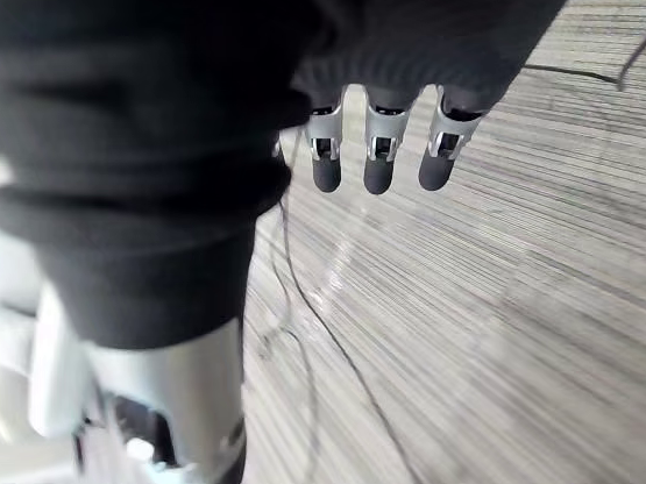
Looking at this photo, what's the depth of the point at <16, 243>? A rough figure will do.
0.09 metres
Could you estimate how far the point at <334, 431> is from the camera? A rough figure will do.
0.73 metres
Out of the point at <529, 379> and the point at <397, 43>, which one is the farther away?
the point at <529, 379>
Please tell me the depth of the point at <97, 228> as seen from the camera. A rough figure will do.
0.05 metres
